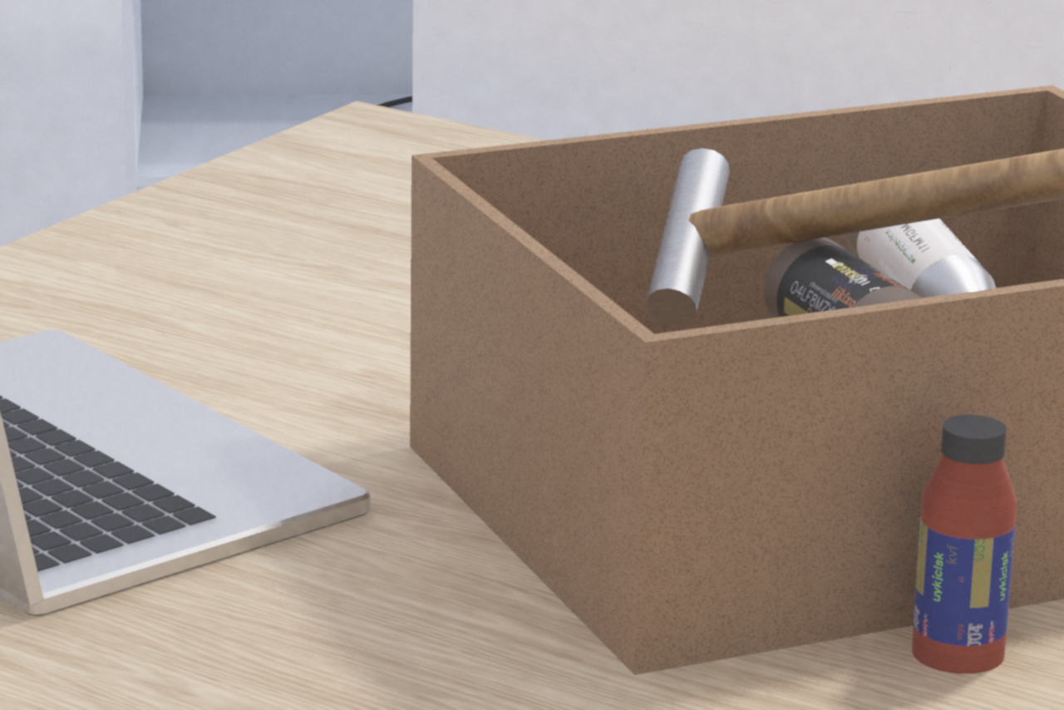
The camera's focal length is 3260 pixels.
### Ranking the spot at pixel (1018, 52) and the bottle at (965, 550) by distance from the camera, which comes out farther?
That would be the spot at pixel (1018, 52).

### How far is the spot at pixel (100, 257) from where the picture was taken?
6.9 ft.

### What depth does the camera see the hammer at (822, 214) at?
Roughly 5.5 ft.

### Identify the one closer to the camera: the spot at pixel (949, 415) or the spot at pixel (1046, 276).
The spot at pixel (949, 415) is nearer the lens.

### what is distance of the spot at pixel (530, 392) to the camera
5.4 ft or so.

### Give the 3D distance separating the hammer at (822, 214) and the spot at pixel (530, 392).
I get 0.6 ft.

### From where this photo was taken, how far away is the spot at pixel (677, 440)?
I'd estimate 5.0 ft.

